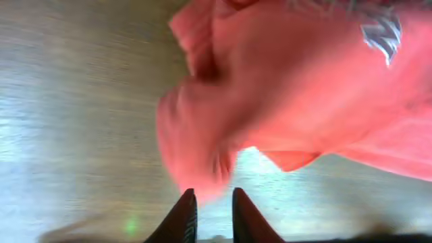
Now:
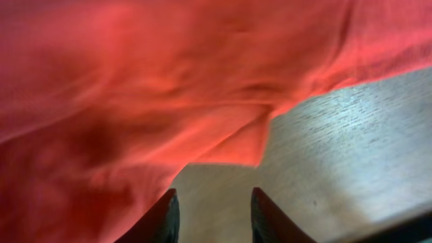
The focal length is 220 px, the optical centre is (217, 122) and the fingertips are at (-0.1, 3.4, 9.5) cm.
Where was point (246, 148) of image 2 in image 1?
[291, 161]
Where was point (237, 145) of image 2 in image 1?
[290, 157]
